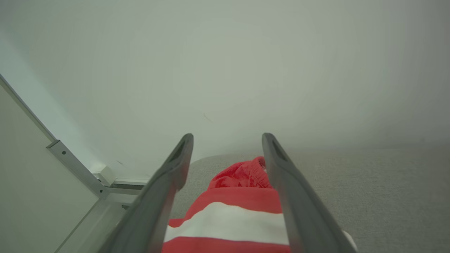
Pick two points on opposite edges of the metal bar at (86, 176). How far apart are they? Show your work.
Actual size ≈ 31.2 cm
Opposite edges: (52, 142), (106, 196)
Size in the image = √((106 − 52)² + (196 − 142)²) = 76 px
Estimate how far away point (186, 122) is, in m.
0.517
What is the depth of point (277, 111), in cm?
43.8
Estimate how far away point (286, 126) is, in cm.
45.4
